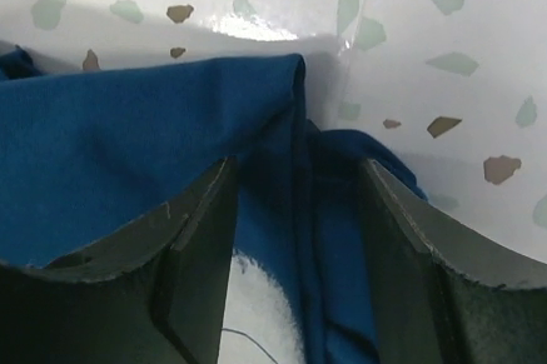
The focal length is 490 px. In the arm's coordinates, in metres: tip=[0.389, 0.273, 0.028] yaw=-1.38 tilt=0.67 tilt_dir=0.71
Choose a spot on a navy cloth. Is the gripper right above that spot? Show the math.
Navy cloth: pixel (24, 163)
Going straight down, the gripper lands at: (296, 169)
Error right in the image ~ -0.078 m
Error up in the image ~ 0.002 m
Image right, in the arm's axes = (cos(yaw), sin(yaw)) = (cos(-1.38), sin(-1.38)) = (0.190, -0.982)
Image up, in the arm's axes = (-sin(yaw), cos(yaw)) = (0.982, 0.190)
Move = error right * image right + error up * image up = -0.078 * (0.190, -0.982) + 0.002 * (0.982, 0.190) = (-0.013, 0.077) m
Target = tip + move = (0.389, 0.273) + (-0.013, 0.077) = (0.376, 0.350) m
Length of the move = sqrt((-0.013)**2 + 0.077**2) = 0.078 m
Lined up (within 0.02 m)? 0.078 >= 0.02, so no
